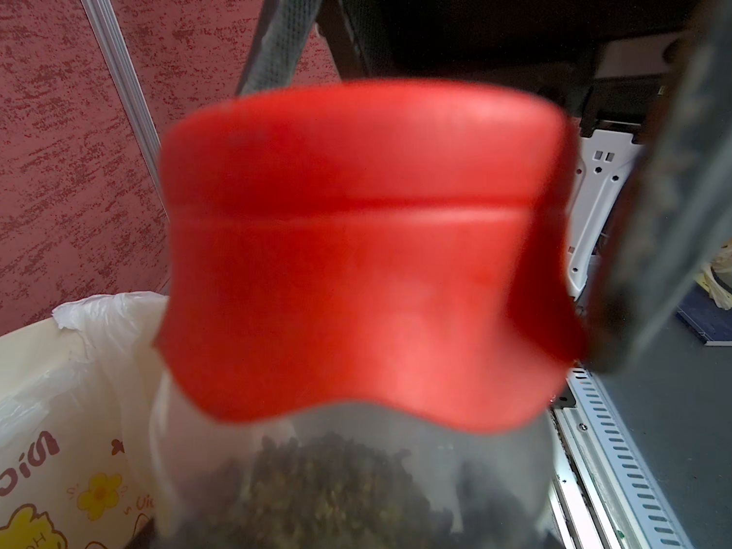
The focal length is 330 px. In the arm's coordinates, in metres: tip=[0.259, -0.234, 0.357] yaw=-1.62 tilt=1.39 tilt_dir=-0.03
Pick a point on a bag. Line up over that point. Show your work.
Bag: at (22, 503)
Spot straight below the gripper: below the picture
Error right in the picture ~ -0.241 m
Error up in the picture ~ 0.054 m
Picture right, in the arm's axes = (cos(yaw), sin(yaw)) = (cos(-1.62), sin(-1.62)) = (-0.049, -0.999)
Picture up, in the arm's axes = (-sin(yaw), cos(yaw)) = (0.999, -0.049)
Move = error right * picture right + error up * picture up = -0.241 * (-0.049, -0.999) + 0.054 * (0.999, -0.049) = (0.066, 0.238) m
Target = tip + move = (0.259, -0.234) + (0.066, 0.238) = (0.325, 0.004) m
Distance to move = sqrt(0.066**2 + 0.238**2) = 0.247 m
Lined up before moving (within 0.02 m)? 0.247 >= 0.02, so no
